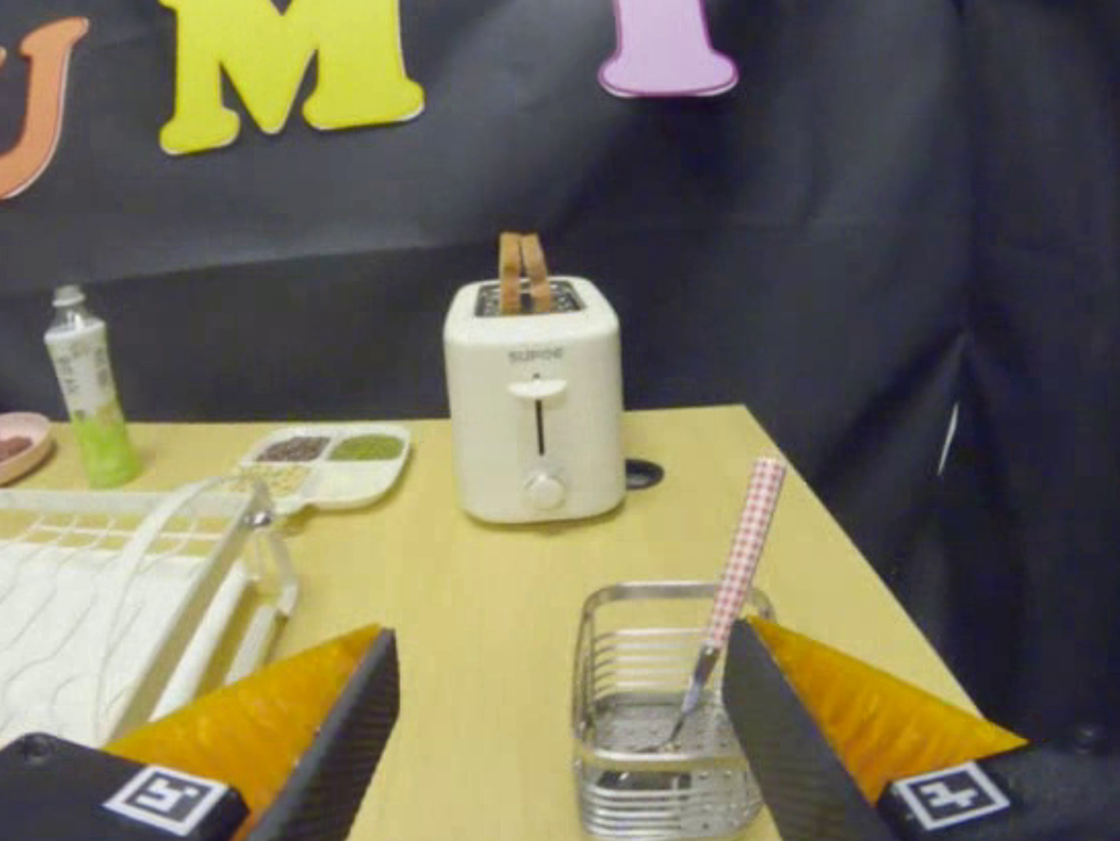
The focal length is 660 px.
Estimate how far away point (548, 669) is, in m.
0.313
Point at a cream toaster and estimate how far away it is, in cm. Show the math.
Pixel: (526, 333)
Endpoints: (448, 387), (620, 378)
Span in the image = sqrt((620 - 448)**2 + (387 - 378)**2) = 172 px
Physical span ~ 11.5 cm
Depth = focal length * physical span / span in the image = 660 * 11.5 / 172 = 44.1 cm
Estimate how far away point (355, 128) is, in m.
0.673
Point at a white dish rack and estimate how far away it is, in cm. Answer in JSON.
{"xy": [70, 630], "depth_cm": 30.6}
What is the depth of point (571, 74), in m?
0.671
